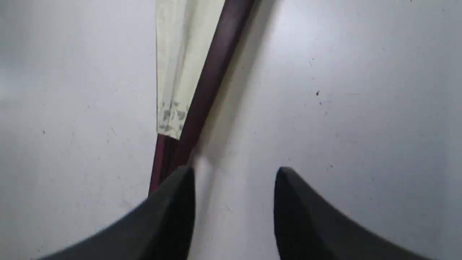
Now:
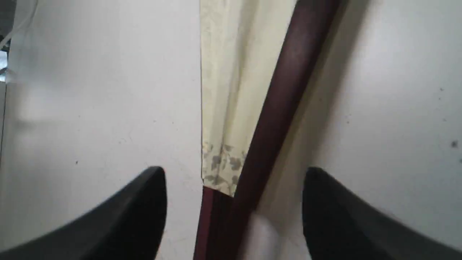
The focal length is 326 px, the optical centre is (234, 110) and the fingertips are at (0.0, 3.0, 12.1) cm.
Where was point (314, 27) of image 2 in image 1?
[237, 17]
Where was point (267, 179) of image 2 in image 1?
[204, 126]
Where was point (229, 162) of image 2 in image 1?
[176, 114]
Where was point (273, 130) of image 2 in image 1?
[209, 85]
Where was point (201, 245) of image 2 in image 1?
[156, 175]
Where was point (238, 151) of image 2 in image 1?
[183, 106]
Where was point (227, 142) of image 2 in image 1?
[175, 100]
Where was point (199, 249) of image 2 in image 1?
[154, 178]
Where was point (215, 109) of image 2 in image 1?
[167, 76]
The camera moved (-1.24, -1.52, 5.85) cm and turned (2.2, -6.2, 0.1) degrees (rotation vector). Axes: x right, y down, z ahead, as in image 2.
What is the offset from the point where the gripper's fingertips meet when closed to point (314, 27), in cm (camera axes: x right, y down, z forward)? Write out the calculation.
Same point in image 1: (237, 17)
Lens distortion: small
Corrected for the turn = (237, 17) rotated by (-2.2, 6.2, -0.1) degrees = (272, 30)
Parallax in x = 272 − 314 = -42 px
Pixels from centre = 272 − 234 = 38 px
Depth = (focal length × move right − pixels from centre × move ahead) / parallax = (326 × (-1.24) − 38 × 5.85) / (-42) = (-404.24 − 222.3) / (-42) = -626.54 / (-42) = 14.9 cm
Right of the camera = (x − centre x) × depth / focal length = (314 − 234) × 14.9 / 326 = 3.7 cm
Down from the camera = (y − centre y) × depth / focal length = (27 − 110) × 14.9 / 326 = -3.8 cm
From the fingertips = (right, down, depth) − fingertips = (3.7, -3.8, 14.9) − (0.0, 3.0, 12.1) = (3.7, -6.8, 2.8) cm
Would the fingertips close on that exact spot? no
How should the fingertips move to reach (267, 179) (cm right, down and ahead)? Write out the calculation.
Same point in image 1: (204, 126)
Lens distortion: small
Corrected for the turn = (204, 126) rotated by (-2.2, 6.2, -0.1) degrees = (239, 139)
Parallax in y = 139 − 179 = -40 px
Pixels from centre = 139 − 110 = 29 px
Depth = (focal length × move down − pixels from centre × move ahead) / parallax = (326 × (-1.52) − 29 × 5.85) / (-40) = (-495.52 − 169.65) / (-40) = -665.17 / (-40) = 16.6 cm
Right of the camera = (x − centre x) × depth / focal length = (267 − 234) × 16.6 / 326 = 1.7 cm
Down from the camera = (y − centre y) × depth / focal length = (179 − 110) × 16.6 / 326 = 3.5 cm
From the fingertips = (right, down, depth) − fingertips = (1.7, 3.5, 16.6) − (0.0, 3.0, 12.1) = (1.7, 0.5, 4.5) cm
Would the fingertips close on that exact spot? no
